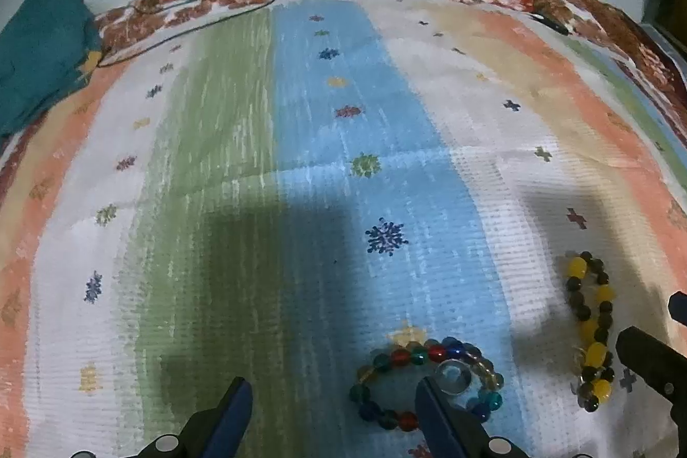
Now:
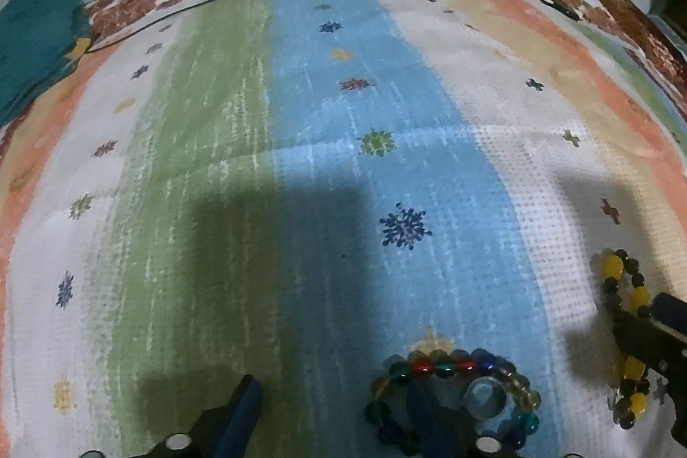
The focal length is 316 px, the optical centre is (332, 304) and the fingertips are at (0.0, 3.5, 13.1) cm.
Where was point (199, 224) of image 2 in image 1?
[214, 234]
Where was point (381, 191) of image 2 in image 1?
[366, 208]
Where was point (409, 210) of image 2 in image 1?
[389, 223]
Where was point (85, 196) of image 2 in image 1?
[109, 206]
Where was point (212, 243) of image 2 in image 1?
[226, 250]
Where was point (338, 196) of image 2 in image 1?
[331, 212]
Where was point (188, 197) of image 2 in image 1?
[205, 211]
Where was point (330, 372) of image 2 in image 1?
[322, 354]
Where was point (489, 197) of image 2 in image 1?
[458, 211]
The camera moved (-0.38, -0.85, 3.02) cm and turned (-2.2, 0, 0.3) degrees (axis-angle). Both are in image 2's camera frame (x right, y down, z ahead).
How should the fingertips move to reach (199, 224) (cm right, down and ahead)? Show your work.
In image 1: (214, 234)
Lens distortion: too large to triangulate
Depth by eye ~ 14.4 cm
Right of the camera ~ -6.7 cm
Down from the camera ~ -4.0 cm
From the fingertips = (right, down, depth) - fingertips = (-6.7, -4.0, 14.4) - (0.0, 3.5, 13.1) = (-6.7, -7.5, 1.3) cm
Between the fingers? no
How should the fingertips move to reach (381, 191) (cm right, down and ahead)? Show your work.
In image 1: (366, 208)
Lens distortion: too large to triangulate
Depth by eye ~ 14.5 cm
Right of the camera ~ 2.3 cm
Down from the camera ~ -5.5 cm
From the fingertips = (right, down, depth) - fingertips = (2.3, -5.5, 14.5) - (0.0, 3.5, 13.1) = (2.3, -9.0, 1.4) cm
Between the fingers? no
